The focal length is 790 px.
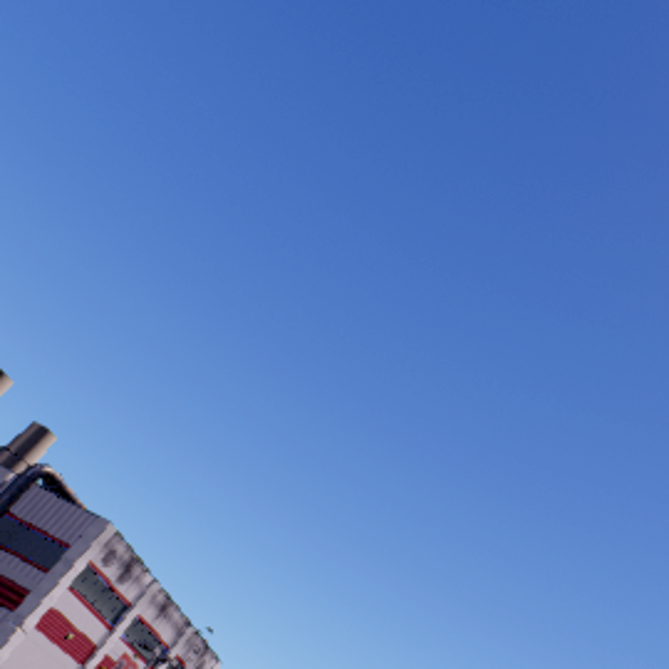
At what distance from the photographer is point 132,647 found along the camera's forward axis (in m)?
55.6

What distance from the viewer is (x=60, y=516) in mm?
50503

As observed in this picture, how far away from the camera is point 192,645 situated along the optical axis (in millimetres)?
62361

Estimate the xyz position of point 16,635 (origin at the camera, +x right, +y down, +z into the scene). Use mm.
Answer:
(-17348, 17329, 45502)

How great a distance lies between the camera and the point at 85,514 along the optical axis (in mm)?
50371

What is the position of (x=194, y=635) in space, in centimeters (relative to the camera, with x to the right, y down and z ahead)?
(-1073, 2440, 6221)

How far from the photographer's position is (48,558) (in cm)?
4871

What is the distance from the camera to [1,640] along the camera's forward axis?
45.1 meters

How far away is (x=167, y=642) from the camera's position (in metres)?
59.2

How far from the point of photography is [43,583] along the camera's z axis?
47218mm

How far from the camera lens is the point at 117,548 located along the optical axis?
51.1 m
